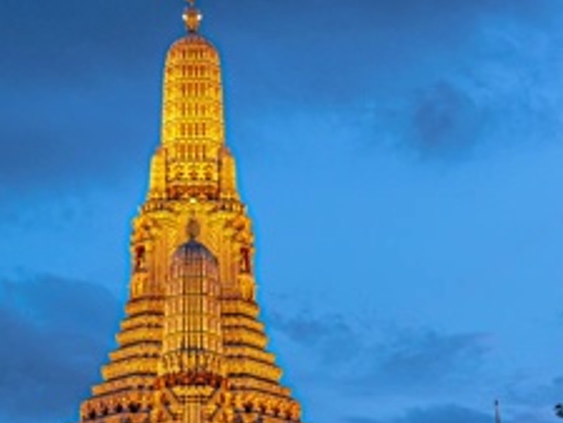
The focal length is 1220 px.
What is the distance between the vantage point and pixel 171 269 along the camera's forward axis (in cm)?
7023

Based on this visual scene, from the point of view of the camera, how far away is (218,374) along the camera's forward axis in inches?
2579

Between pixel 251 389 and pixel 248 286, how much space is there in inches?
338

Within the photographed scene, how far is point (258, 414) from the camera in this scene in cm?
7166

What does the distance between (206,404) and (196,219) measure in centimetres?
1838

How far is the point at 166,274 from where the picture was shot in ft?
256

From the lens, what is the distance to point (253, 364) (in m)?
75.3

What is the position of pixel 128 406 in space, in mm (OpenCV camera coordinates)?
(-8944, 11423, 70875)

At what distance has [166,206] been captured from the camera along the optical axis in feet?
261

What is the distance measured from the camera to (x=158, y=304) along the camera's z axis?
3055 inches

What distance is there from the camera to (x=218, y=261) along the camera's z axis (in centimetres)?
7855

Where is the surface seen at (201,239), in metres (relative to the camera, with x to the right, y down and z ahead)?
(-5.21, 1.79, 78.81)

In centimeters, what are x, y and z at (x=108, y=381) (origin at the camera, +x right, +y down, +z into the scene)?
(-1077, 1061, 7546)

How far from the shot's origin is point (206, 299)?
68468 mm
